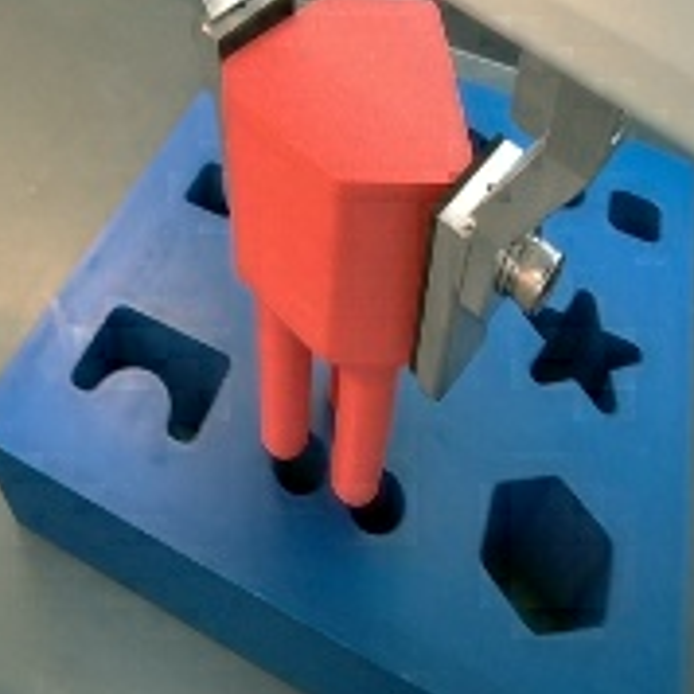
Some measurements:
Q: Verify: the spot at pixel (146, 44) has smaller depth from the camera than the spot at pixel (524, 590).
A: nope
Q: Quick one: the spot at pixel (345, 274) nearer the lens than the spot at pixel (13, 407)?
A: yep
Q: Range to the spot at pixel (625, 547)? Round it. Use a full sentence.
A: Relative to the camera, the spot at pixel (625, 547) sits at a depth of 19 cm.
